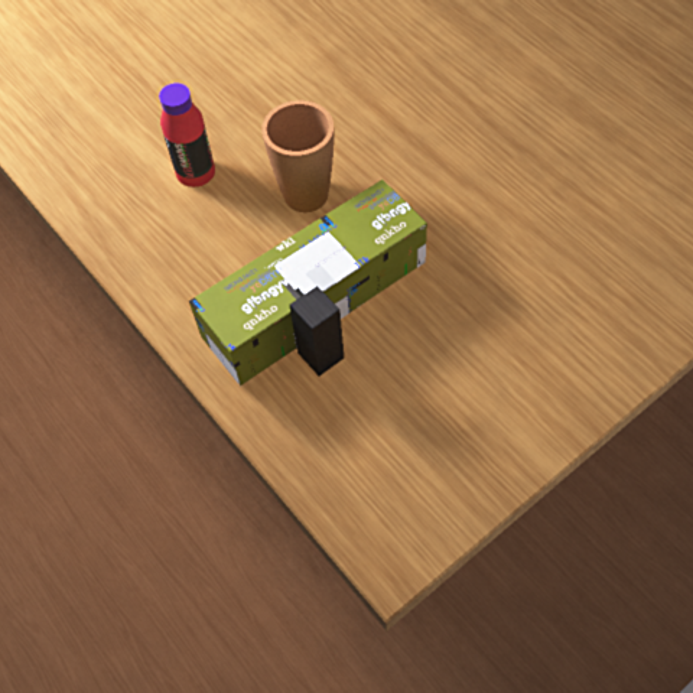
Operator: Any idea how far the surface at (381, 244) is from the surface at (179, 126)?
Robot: 238 mm.
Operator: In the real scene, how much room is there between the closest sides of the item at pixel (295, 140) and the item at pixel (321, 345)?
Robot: 139 mm.
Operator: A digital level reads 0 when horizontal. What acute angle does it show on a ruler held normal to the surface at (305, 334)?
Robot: 1°.
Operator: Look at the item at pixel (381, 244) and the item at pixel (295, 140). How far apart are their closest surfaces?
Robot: 44 mm.
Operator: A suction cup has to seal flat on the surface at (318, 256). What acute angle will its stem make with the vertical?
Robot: 0°.
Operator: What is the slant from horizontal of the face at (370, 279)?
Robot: 90°.
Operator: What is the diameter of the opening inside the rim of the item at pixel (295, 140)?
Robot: 60 mm.
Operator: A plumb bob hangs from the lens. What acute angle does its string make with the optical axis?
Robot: 30°.
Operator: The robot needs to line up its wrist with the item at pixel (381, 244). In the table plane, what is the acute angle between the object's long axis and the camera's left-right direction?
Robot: 37°.
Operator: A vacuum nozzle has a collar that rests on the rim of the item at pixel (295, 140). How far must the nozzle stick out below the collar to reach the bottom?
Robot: 98 mm.
